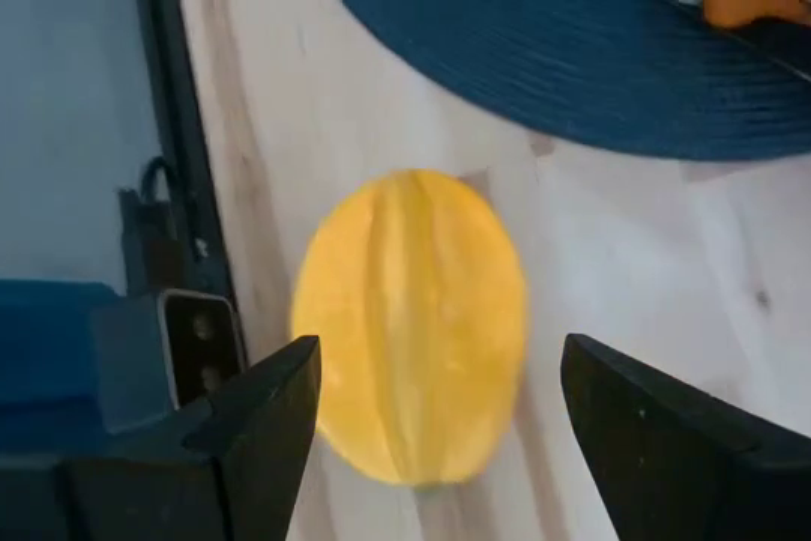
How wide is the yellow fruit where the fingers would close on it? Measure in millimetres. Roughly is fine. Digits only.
70
